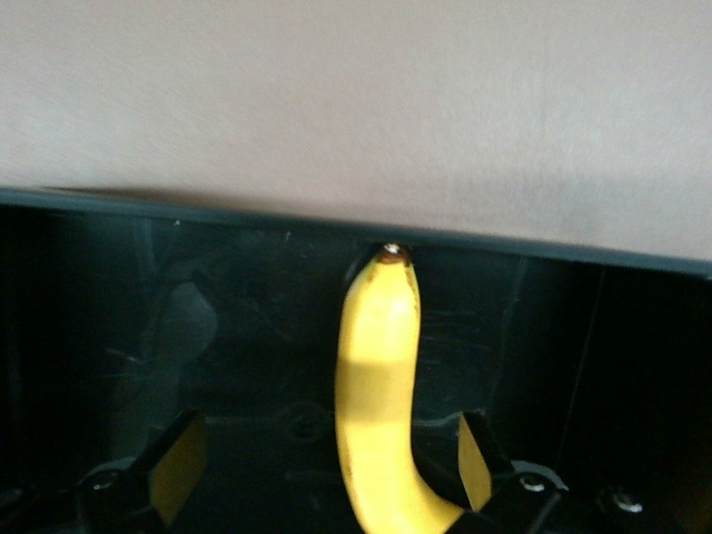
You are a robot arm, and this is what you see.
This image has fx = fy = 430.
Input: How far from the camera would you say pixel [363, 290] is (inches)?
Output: approximately 7.5 in
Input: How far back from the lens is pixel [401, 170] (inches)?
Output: approximately 8.3 in
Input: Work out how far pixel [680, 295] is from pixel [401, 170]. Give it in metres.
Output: approximately 0.138 m
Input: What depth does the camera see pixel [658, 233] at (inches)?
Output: approximately 8.9 in
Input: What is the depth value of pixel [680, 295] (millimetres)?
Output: approximately 190 mm
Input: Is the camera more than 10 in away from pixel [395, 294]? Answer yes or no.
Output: no
